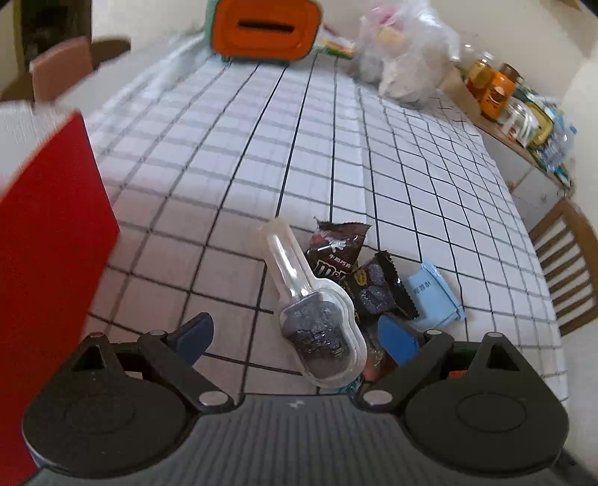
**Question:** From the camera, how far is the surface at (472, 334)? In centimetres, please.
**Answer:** 21.4

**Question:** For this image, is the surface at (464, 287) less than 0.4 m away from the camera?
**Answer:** Yep.

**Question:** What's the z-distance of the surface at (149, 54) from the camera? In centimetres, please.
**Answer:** 38.6

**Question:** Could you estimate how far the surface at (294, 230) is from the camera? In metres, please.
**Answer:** 0.230

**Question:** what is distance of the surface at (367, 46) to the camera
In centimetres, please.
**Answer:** 42.1

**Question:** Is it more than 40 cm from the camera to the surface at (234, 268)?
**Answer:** Nope.

